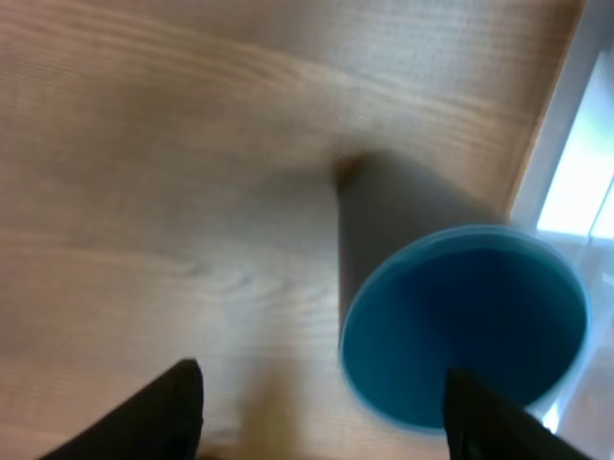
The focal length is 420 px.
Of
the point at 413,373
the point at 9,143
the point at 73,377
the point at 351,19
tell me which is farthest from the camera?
the point at 73,377

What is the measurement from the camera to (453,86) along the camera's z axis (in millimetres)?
265

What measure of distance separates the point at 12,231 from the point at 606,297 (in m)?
0.46

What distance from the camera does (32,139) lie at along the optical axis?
282mm

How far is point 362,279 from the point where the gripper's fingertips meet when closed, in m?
0.05

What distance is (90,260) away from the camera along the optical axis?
316 mm

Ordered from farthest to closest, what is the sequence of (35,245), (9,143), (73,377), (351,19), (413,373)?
(73,377) → (35,245) → (9,143) → (351,19) → (413,373)

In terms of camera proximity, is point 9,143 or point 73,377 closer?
point 9,143

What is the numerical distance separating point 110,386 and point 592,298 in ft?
1.34

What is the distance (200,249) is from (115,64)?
5.26 inches

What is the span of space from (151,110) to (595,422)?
46.6 cm

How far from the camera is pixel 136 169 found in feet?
0.95

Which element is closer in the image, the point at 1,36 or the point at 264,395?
the point at 1,36

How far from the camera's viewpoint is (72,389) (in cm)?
36.3

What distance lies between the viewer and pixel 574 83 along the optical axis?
261mm

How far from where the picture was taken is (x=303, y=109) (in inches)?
10.71

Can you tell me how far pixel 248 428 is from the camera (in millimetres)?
380

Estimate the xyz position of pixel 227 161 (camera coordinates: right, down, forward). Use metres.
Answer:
(-0.054, -0.047, 0.286)

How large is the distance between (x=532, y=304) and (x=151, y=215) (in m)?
0.25

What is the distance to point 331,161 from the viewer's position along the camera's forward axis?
0.936 feet

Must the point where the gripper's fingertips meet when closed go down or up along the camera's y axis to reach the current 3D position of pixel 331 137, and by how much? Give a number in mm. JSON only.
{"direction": "up", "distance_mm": 96}

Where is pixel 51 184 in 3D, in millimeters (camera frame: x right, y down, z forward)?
(-176, -31, 294)

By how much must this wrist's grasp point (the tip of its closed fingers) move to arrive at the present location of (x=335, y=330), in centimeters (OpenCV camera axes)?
(2.0, 4.8, 24.3)

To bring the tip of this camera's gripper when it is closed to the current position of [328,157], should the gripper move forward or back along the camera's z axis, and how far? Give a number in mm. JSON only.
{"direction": "forward", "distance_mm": 189}

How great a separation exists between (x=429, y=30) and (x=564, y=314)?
188mm

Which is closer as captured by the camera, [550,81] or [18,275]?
[550,81]

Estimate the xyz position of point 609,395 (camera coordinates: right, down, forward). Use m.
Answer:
(0.277, 0.152, 0.363)
